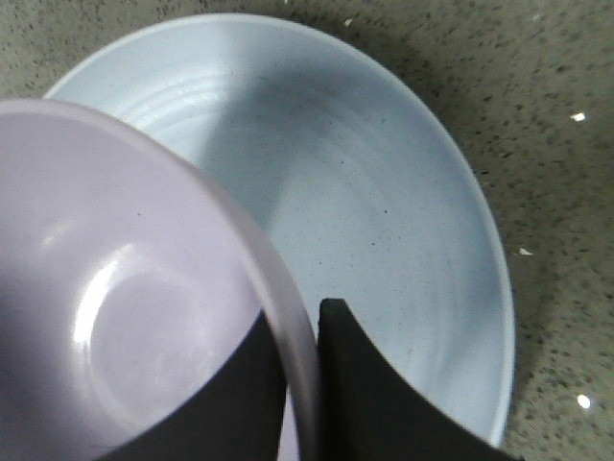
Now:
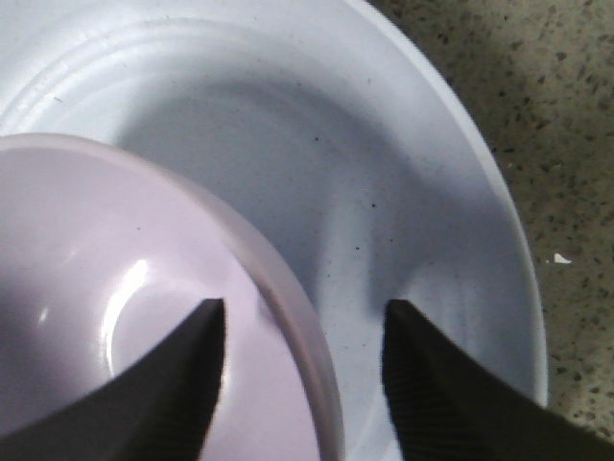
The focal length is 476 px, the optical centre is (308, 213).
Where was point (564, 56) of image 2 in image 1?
[521, 107]
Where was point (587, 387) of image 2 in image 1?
[548, 349]
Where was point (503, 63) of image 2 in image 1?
[478, 111]
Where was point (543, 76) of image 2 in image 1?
[507, 121]
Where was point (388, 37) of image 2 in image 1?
[398, 90]
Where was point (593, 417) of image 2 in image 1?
[553, 372]
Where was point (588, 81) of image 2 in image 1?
[538, 124]
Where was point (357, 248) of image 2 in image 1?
[373, 244]
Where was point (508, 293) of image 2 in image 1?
[486, 267]
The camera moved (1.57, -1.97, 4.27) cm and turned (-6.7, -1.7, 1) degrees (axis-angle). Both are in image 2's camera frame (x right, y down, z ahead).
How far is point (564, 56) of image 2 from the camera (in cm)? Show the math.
In image 1: (521, 107)
Lens distortion: small
Without the rotation = (521, 107) rotated by (6.7, 1.7, -1) degrees = (543, 41)
Parallax in x = 543 − 564 = -21 px
Pixels from centre = 543 − 308 = 235 px
Depth = (focal length × move right − pixels from centre × move ahead) / parallax = (476 × 1.57 − 235 × 4.27) / (-21) = (747.32 − 1003.45) / (-21) = -256.13 / (-21) = 12.2 cm
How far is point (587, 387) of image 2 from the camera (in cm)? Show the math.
In image 1: (548, 349)
Lens distortion: small
Without the rotation = (548, 349) rotated by (6.7, 1.7, -1) degrees = (561, 288)
Parallax in y = 288 − 387 = -99 px
Pixels from centre = 288 − 213 = 75 px
Depth = (focal length × move down − pixels from centre × move ahead) / parallax = (476 × (-1.97) − 75 × 4.27) / (-99) = (-937.72 − 320.25) / (-99) = -1257.97 / (-99) = 12.7 cm
